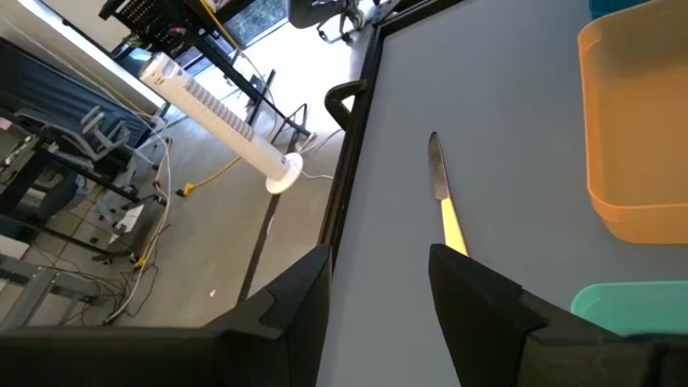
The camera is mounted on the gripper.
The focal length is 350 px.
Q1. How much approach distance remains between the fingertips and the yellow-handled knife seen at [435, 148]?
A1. About 305 millimetres, forward only.

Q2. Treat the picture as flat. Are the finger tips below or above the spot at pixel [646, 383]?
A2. The finger tips appear above the spot at pixel [646, 383] in the picture.

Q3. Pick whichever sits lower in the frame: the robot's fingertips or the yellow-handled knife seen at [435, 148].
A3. In the frame, the robot's fingertips appear lower than the yellow-handled knife seen at [435, 148].

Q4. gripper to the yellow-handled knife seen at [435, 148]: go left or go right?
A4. Hmm, right.

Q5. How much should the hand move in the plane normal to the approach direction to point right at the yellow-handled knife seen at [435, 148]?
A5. Move the gripper 92 millimetres right and 30 millimetres down.

